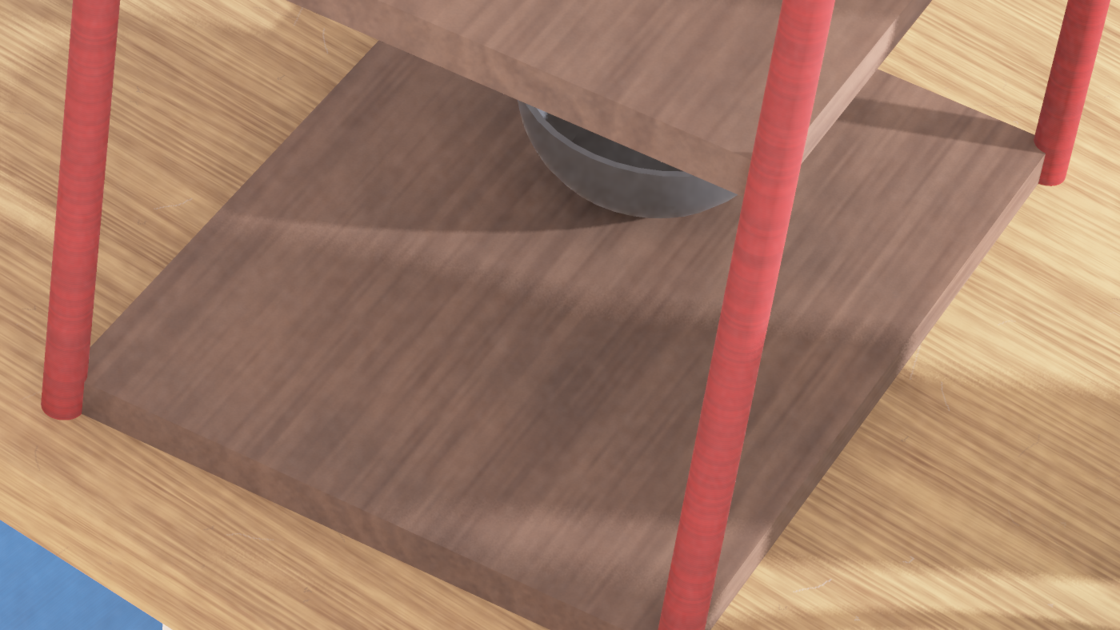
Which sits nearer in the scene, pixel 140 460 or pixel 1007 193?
pixel 140 460

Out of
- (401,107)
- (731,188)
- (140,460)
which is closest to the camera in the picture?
(731,188)

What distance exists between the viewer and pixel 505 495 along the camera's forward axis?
71.47 inches

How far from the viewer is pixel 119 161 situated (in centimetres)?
194.9

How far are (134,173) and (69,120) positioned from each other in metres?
0.20

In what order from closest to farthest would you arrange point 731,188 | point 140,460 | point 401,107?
point 731,188
point 140,460
point 401,107

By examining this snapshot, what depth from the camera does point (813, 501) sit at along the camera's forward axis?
1.86m

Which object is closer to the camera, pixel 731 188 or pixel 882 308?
pixel 731 188

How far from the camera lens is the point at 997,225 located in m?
1.97

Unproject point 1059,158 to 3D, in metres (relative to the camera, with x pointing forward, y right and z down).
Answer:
(2.000, 0.197, -0.062)

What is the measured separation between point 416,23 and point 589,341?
0.26 m

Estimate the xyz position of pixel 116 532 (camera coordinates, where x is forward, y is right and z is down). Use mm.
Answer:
(1800, -157, 77)

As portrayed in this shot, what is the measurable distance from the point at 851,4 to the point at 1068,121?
0.32m

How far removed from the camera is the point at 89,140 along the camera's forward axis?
1.75 meters

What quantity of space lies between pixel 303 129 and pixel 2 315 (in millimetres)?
150

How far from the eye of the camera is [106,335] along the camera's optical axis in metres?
1.85

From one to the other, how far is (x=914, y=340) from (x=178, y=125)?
0.980 feet

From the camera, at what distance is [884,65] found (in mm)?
2053

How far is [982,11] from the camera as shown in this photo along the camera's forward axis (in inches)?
82.18

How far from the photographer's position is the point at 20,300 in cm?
188.3

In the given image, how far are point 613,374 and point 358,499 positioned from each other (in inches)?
4.75

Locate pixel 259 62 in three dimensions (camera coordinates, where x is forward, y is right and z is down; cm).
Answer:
(200.4, -11.9, -10.0)

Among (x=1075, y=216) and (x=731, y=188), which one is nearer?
(x=731, y=188)
